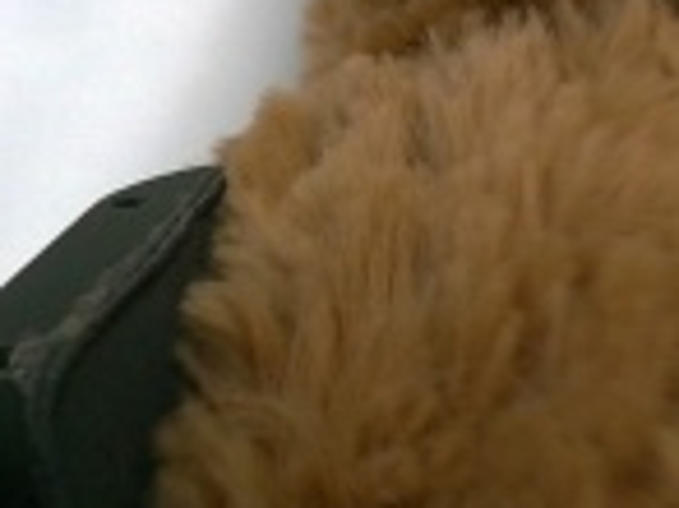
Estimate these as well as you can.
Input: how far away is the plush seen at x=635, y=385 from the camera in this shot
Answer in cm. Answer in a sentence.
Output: I'd say 7.0 cm.
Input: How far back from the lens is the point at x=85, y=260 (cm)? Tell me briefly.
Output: Close to 8.3 cm.
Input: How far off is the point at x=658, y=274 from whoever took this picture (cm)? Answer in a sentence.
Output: It's 7.3 cm away.
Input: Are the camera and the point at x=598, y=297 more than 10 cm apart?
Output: no
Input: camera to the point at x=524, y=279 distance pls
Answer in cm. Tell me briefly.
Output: Roughly 7.5 cm from the viewpoint.
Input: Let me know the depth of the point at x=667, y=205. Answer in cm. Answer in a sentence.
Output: It's about 7.6 cm away.
